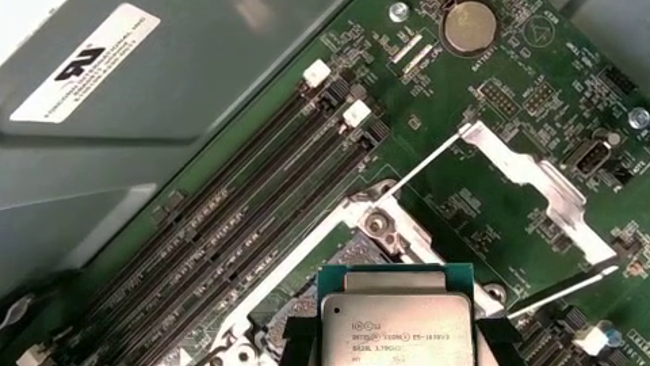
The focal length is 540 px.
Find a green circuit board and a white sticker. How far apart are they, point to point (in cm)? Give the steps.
Green circuit board: pixel (542, 87), depth ≈ 20.7 cm
White sticker: pixel (79, 75), depth ≈ 10.2 cm
Difference across the image ≈ 12.5 cm
Depth difference = 20.7 - 10.2 = 10.5 cm
Total distance = sqrt(difference across the image^2 + depth difference^2) = sqrt(12.5^2 + 10.5^2) = 16.3 cm
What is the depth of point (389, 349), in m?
0.14
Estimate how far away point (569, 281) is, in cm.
20.0
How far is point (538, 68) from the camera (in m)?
0.21
